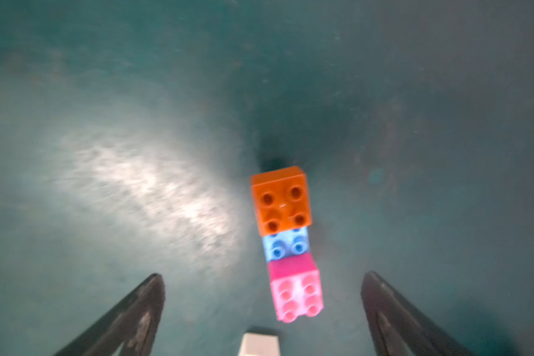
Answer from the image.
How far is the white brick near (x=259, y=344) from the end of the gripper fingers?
13.8 cm, roughly.
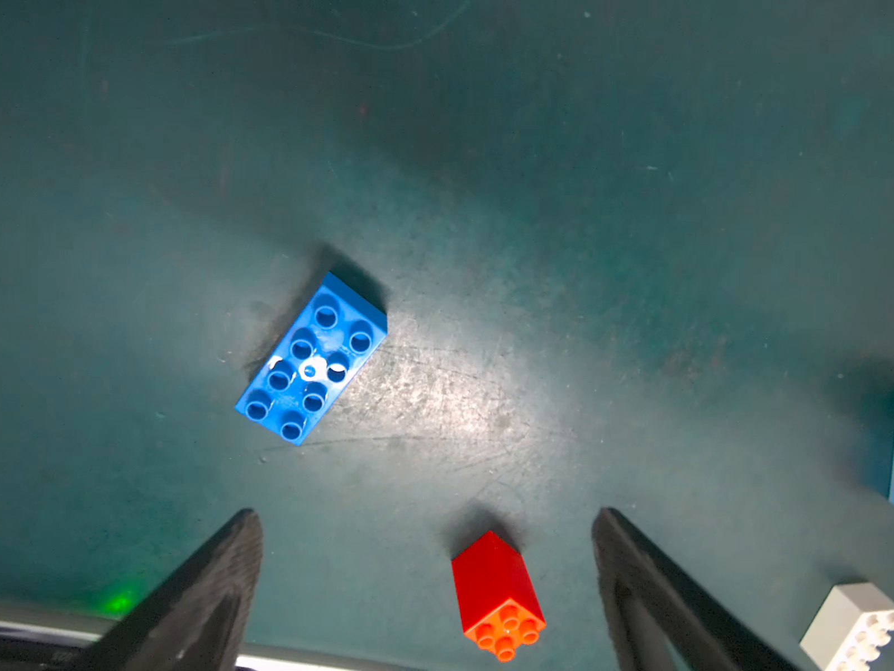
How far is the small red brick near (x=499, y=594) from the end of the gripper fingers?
12.4 cm, roughly.
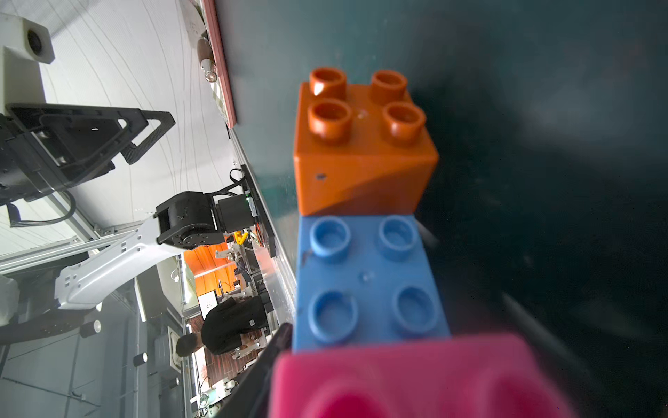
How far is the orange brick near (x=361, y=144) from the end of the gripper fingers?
7.5 cm, roughly.
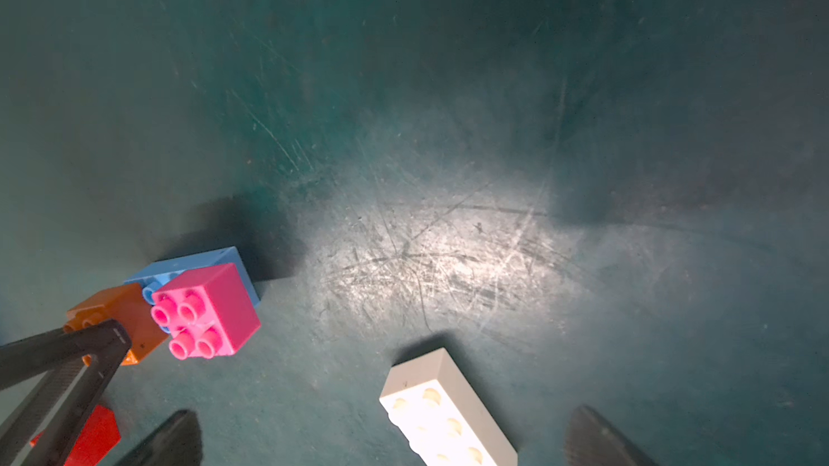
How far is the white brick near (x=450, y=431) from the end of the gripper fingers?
8.1 cm, roughly.
